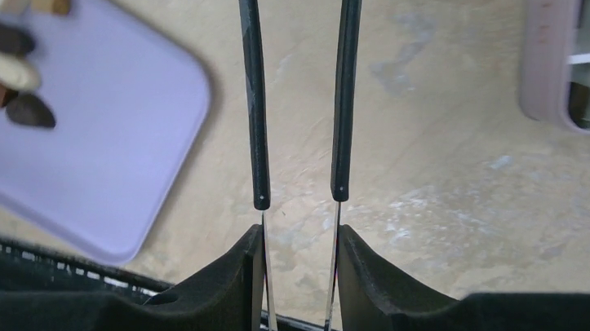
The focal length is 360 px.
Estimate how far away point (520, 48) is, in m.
0.251
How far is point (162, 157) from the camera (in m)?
0.308
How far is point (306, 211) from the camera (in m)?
0.315
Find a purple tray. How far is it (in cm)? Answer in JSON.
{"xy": [81, 176], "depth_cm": 32.4}
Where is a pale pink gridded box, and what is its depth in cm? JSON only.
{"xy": [583, 55], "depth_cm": 20.5}
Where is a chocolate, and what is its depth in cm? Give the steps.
Location: (28, 112)
Opposite edges: (30, 125), (33, 94)
Size in pixels = sqrt((33 - 30)^2 + (125 - 94)^2) = 31 px
Actual size ≈ 2.6 cm
Depth = focal length * actual size / size in pixels = 360 * 2.6 / 31 = 30.2 cm
